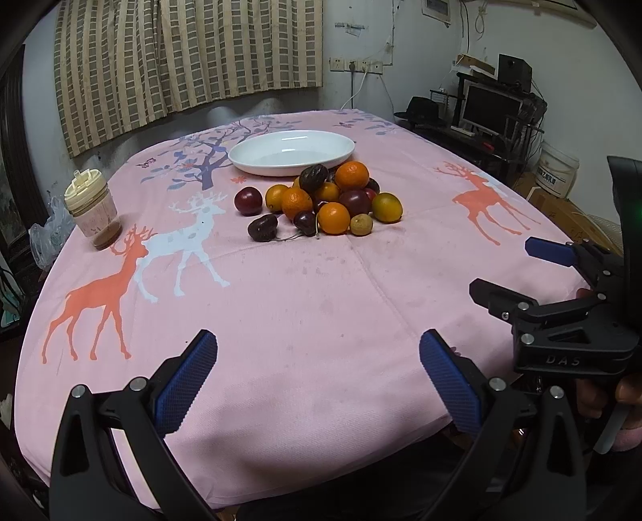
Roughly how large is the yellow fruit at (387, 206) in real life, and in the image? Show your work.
True size ~ 3.9 cm
Endpoints: (387, 192), (387, 223)
Apparent size = 223 - 192 = 31 px
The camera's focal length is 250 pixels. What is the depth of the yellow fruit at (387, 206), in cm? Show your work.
Distance from the camera = focal length * true size / apparent size = 250 * 3.9 / 31 = 31.5 cm
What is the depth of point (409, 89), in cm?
122.1
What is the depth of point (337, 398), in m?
0.155
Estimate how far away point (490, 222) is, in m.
0.304
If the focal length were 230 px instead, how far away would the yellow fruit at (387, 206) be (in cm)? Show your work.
Distance from the camera = focal length * true size / apparent size = 230 * 3.9 / 31 = 28.9 cm
